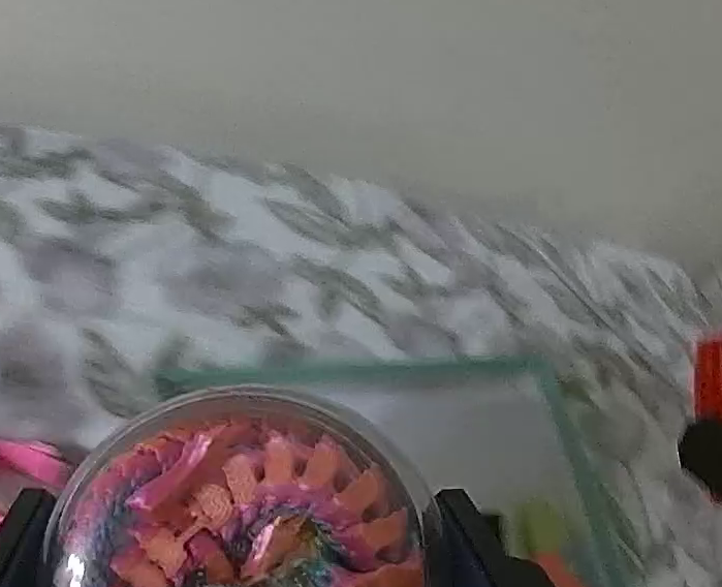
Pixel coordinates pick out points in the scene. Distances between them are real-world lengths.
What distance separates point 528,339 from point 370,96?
0.20 meters

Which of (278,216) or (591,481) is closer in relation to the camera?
(591,481)

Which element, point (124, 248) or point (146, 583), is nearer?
point (146, 583)

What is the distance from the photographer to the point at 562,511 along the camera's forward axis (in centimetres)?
33.9

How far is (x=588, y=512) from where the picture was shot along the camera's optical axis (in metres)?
0.33

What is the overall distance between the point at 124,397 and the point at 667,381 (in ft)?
1.31

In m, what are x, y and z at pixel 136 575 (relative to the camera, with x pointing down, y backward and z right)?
(0.044, -0.088, -0.034)

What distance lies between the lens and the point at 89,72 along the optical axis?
1.222 feet

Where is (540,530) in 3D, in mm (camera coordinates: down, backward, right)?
(123, -314, 100)

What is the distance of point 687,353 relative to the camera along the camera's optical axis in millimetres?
498

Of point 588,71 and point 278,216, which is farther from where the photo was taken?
point 588,71

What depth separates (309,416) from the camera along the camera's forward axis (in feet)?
0.35

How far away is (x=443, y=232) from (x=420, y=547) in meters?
0.36

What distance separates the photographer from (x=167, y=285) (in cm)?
33.6

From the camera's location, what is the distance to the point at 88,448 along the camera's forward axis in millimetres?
263

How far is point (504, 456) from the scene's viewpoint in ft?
1.15

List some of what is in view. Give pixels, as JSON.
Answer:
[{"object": "clear ball", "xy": [246, 580]}]

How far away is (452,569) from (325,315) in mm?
266
